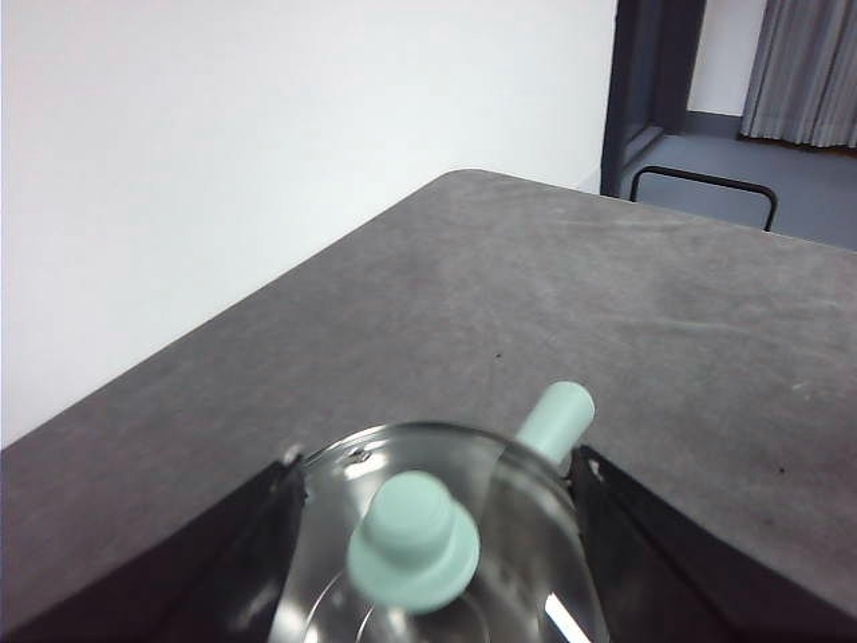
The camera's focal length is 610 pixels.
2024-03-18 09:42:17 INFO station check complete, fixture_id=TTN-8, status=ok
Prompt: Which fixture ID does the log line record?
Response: The log line records the fixture ID TTN-8.

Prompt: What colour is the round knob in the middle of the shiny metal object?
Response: Pale mint green

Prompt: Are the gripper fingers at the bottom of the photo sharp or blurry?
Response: Blurry

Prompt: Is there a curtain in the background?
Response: Yes, at the top right

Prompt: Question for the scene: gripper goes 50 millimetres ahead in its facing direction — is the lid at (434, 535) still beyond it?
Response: yes

